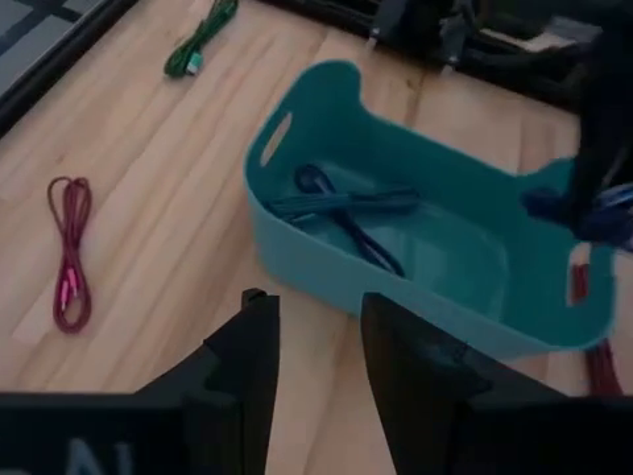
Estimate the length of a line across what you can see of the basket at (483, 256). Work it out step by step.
Real span ~ 27.5 cm
Opposite edges: (253, 145), (612, 304)
Span in the image = sqrt((612 - 253)**2 + (304 - 145)**2) = 393 px
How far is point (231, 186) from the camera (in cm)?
43.7
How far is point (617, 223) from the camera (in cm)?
22.3
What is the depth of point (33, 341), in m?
0.336
